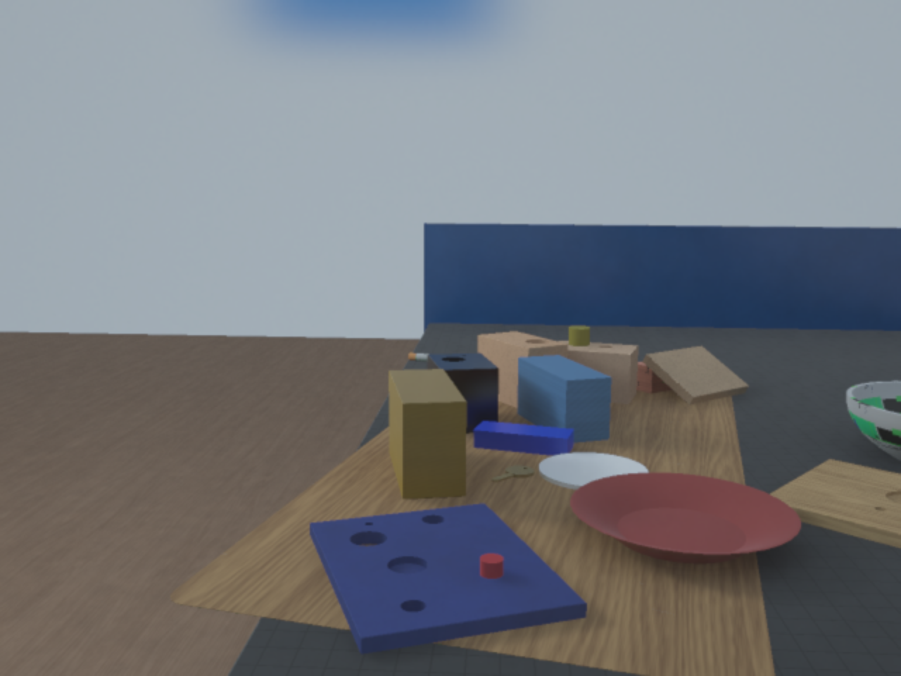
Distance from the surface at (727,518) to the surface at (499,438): 9.9 inches
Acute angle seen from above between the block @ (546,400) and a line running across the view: 72°
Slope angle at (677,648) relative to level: 0°
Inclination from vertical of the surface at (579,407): 0°
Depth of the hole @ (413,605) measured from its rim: 0.3 inches
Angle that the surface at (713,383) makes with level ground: 28°
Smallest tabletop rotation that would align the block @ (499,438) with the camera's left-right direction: 18°
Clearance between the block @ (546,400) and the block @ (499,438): 0.3 inches
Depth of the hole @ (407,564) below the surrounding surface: 0.2 inches
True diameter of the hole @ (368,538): 1.0 inches
